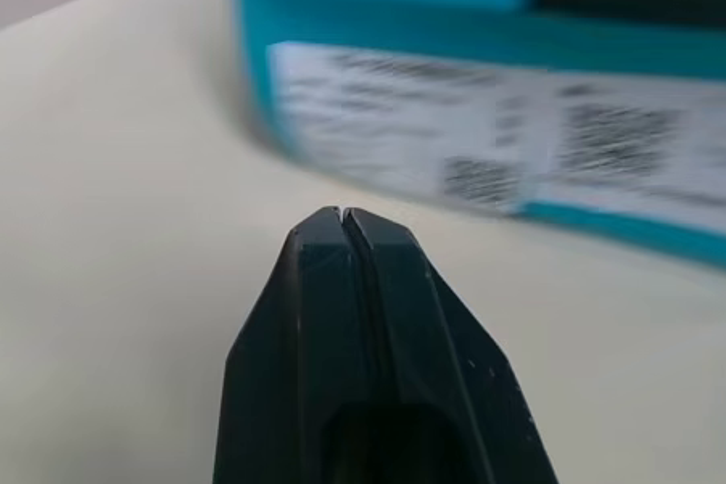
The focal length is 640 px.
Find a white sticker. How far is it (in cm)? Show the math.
Pixel: (424, 126)
Opposite edges: (277, 108), (531, 143)
Apparent size = √((531 - 277)² + (143 - 108)²) = 256 px
Actual size ≈ 5.4 cm
Depth = focal length × actual size / apparent size = 640 × 5.4 / 256 = 13.5 cm
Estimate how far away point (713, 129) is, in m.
0.109
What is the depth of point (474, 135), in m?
0.129
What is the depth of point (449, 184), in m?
0.142
